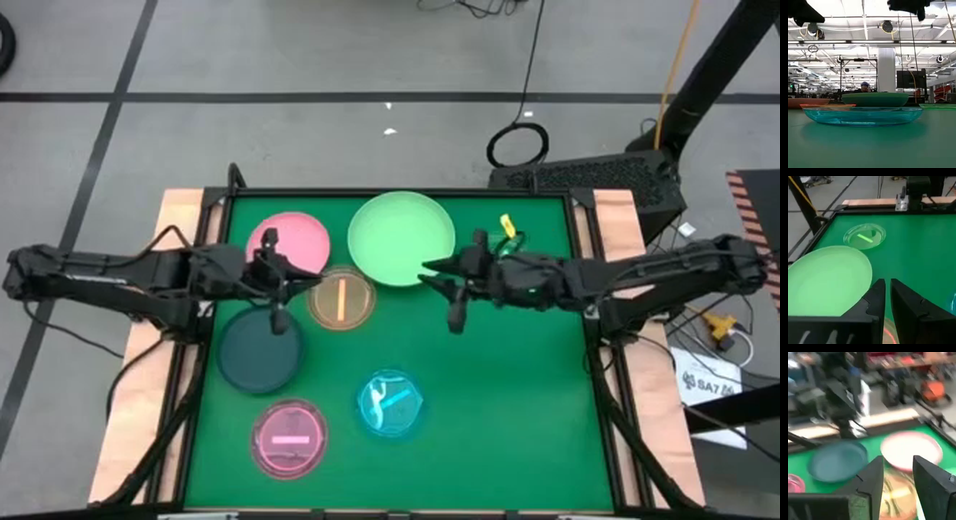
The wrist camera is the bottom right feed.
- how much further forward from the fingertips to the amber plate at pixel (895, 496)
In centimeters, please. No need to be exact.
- Approximately 22 cm.
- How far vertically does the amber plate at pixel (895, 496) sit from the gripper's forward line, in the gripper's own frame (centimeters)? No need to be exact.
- Looks like 23 cm down.
